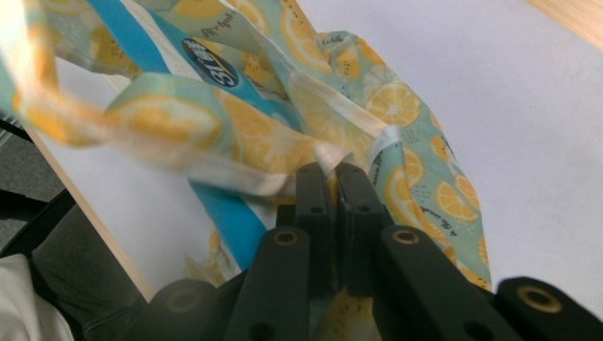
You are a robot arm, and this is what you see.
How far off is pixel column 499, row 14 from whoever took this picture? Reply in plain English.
The depth of pixel column 499, row 14 is 324 millimetres.
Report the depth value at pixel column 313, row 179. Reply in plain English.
The distance between the lens and pixel column 313, row 179 is 101 millimetres.
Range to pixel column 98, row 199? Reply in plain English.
As far as I can tell, pixel column 98, row 199 is 368 millimetres from the camera.
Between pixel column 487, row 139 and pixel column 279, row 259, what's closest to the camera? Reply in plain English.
Between pixel column 487, row 139 and pixel column 279, row 259, the one more in the foreground is pixel column 279, row 259.
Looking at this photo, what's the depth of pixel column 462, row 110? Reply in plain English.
The camera's distance to pixel column 462, row 110 comes out to 314 millimetres.
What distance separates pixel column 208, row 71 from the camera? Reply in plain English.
The camera sees pixel column 208, row 71 at a depth of 131 millimetres.
